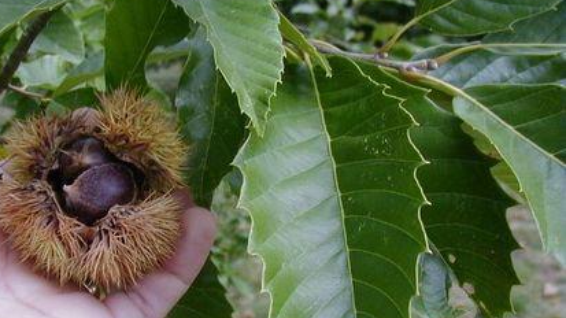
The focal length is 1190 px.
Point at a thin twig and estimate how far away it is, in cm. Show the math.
Position in the image: (377, 58)
Edge pixels: (310, 41), (436, 67)
Apparent span = sqrt((436 - 310)**2 + (67 - 41)**2) = 129 px
Actual span ~ 5.2 cm
Distance from the camera = focal length * actual span / apparent span = 1190 * 5.2 / 129 = 48.0 cm
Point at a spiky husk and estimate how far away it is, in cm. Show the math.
Position in the image: (121, 224)
Edge pixels: (33, 265), (165, 117)
Apparent span = sqrt((165 - 33)**2 + (265 - 117)**2) = 198 px
Actual span ~ 8.0 cm
Distance from the camera = focal length * actual span / apparent span = 1190 * 8.0 / 198 = 48.1 cm
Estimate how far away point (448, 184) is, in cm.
45.3
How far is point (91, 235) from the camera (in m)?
0.476
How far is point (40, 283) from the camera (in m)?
0.499
